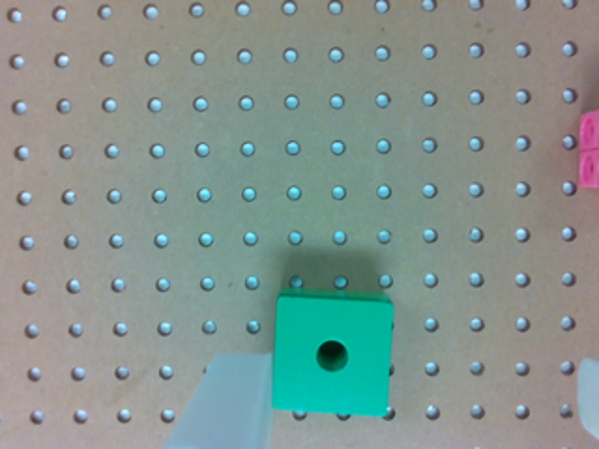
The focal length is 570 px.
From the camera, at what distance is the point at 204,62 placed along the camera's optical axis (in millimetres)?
317

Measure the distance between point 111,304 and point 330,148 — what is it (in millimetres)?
152

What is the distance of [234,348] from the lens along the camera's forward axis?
12.91 inches

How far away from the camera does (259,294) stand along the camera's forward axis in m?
0.325

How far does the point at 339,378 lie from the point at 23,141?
8.53 inches

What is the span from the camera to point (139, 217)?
324mm

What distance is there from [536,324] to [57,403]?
0.276m

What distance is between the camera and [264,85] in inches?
12.50

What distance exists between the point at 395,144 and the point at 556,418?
0.590ft

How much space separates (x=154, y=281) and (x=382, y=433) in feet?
0.512

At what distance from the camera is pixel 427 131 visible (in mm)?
318

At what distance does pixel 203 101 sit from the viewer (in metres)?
0.320

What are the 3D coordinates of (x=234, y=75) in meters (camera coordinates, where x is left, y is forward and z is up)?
(0.036, 0.318, 0.081)

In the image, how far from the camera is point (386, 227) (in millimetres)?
322

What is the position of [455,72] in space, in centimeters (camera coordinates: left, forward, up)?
(-8.5, 31.6, 8.3)

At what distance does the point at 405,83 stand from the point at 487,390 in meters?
0.178

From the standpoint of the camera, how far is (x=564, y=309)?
0.323 m

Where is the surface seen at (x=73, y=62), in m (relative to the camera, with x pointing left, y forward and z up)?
(0.125, 0.319, 0.089)
